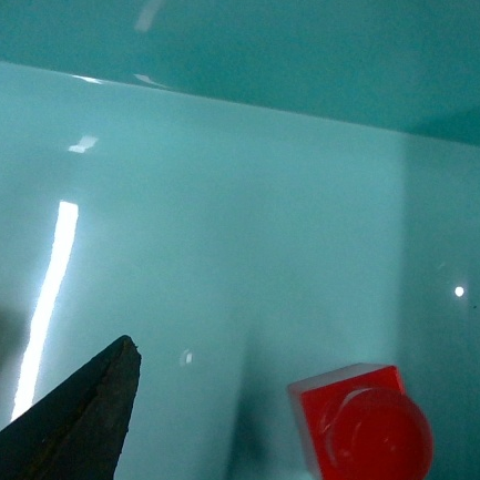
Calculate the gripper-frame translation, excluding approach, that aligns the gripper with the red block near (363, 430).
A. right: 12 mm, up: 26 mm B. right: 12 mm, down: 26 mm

B. right: 12 mm, down: 26 mm

